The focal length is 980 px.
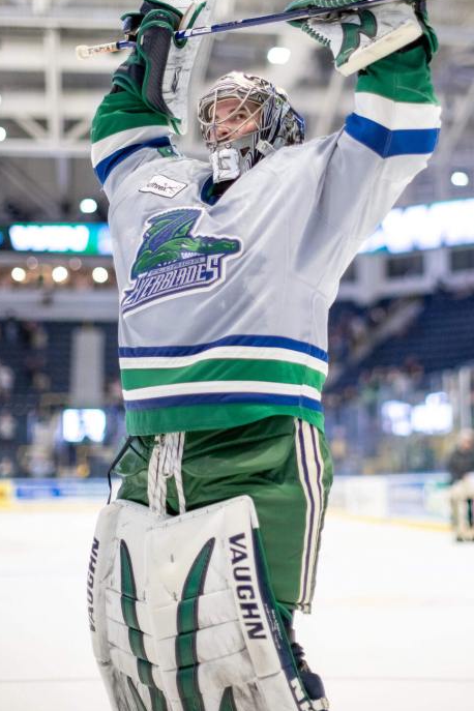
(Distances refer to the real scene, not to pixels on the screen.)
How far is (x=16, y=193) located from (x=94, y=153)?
1915 cm

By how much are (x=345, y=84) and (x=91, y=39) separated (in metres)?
3.67

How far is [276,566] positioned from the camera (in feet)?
4.46

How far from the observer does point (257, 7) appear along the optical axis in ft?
40.3

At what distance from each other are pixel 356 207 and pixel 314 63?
12.9 m

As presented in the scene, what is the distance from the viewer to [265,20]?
5.25ft

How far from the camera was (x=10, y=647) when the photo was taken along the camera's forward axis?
312cm

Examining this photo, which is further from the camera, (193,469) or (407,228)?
(407,228)

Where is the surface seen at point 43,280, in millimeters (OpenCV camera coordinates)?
(-3824, -1477, 19450)

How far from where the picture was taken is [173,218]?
1.51 meters

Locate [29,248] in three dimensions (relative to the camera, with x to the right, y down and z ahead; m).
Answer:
(-3.33, -1.71, 15.77)

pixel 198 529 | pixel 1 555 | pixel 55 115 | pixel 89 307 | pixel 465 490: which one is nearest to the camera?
pixel 198 529

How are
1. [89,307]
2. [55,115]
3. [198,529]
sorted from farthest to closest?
[89,307], [55,115], [198,529]

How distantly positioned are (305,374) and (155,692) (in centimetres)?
51

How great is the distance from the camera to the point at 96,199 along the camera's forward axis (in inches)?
725

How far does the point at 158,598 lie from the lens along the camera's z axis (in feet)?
4.39

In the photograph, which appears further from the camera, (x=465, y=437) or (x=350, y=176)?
(x=465, y=437)

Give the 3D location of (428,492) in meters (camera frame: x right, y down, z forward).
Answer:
(2.05, 1.46, 10.47)

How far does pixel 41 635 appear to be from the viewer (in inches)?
130

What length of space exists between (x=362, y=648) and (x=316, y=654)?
190 mm

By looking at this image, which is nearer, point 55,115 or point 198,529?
point 198,529

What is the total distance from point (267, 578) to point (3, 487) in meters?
13.0

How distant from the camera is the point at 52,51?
449 inches
